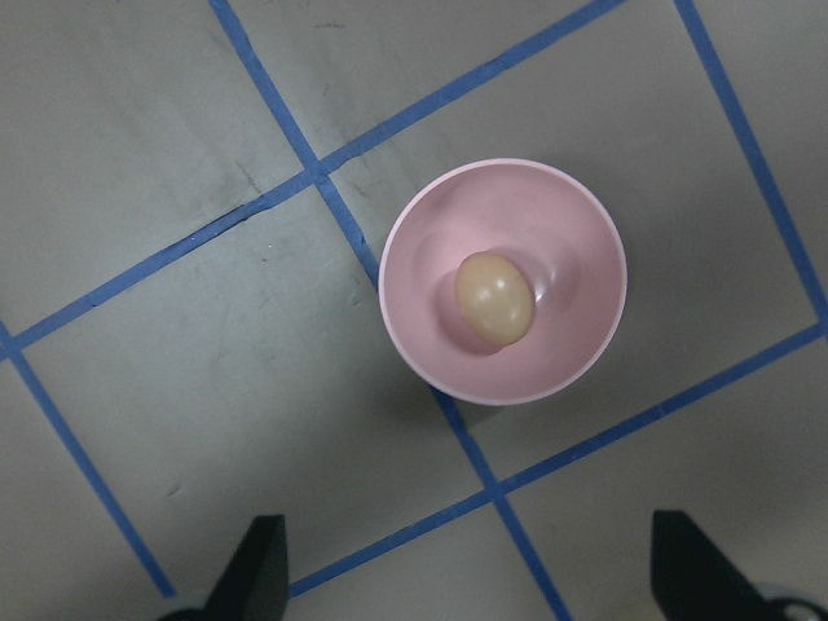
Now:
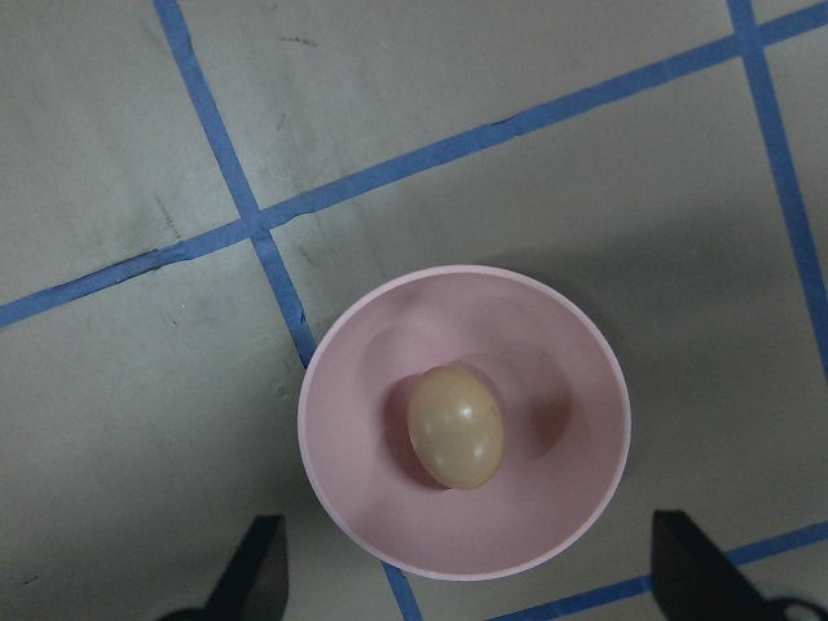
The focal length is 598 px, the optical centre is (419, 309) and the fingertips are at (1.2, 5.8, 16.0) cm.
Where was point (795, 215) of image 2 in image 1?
[727, 97]
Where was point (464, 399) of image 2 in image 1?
[497, 274]
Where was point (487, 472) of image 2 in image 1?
[522, 329]
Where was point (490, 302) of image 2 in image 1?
[507, 197]
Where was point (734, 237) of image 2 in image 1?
[683, 120]
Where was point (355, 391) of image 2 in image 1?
[414, 286]
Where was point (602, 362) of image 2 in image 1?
[597, 220]
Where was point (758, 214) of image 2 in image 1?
[698, 99]
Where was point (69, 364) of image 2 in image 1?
[185, 307]
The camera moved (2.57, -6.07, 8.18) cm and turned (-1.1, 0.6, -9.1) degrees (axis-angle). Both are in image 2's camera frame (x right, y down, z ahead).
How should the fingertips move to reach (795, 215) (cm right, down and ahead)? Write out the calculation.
Match in image 1: (727, 97)
Lens distortion: small
Without the rotation = (727, 97) rotated by (1.1, -0.6, 9.1) degrees = (752, 136)
Parallax in y = 136 - 215 = -79 px
Pixels from centre = 136 - 309 = -173 px
Depth = (focal length * move down - pixels from centre * move ahead) / parallax = (598 * (-6.07) - (-173) * 8.18) / (-79) = (-3629.86 - (-1415.14)) / (-79) = -2214.72 / (-79) = 28.0 cm
Right of the camera = (x - centre x) * depth / focal length = (795 - 419) * 28.0 / 598 = 17.6 cm
Down from the camera = (y - centre y) * depth / focal length = (215 - 309) * 28.0 / 598 = -4.4 cm
From the fingertips = (right, down, depth) - fingertips = (17.6, -4.4, 28.0) - (1.2, 5.8, 16.0) = (16.4, -10.2, 12.0) cm
Between the fingers? no
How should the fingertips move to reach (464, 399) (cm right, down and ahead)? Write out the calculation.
Match in image 1: (497, 274)
Lens distortion: small
Without the rotation = (497, 274) rotated by (1.1, -0.6, 9.1) degrees = (496, 275)
Parallax in y = 275 - 399 = -124 px
Pixels from centre = 275 - 309 = -34 px
Depth = (focal length * move down - pixels from centre * move ahead) / parallax = (598 * (-6.07) - (-34) * 8.18) / (-124) = (-3629.86 - (-278.12)) / (-124) = -3351.74 / (-124) = 27.0 cm
Right of the camera = (x - centre x) * depth / focal length = (464 - 419) * 27.0 / 598 = 2.0 cm
Down from the camera = (y - centre y) * depth / focal length = (399 - 309) * 27.0 / 598 = 4.1 cm
From the fingertips = (right, down, depth) - fingertips = (2.0, 4.1, 27.0) - (1.2, 5.8, 16.0) = (0.8, -1.7, 11.0) cm
Between the fingers? no
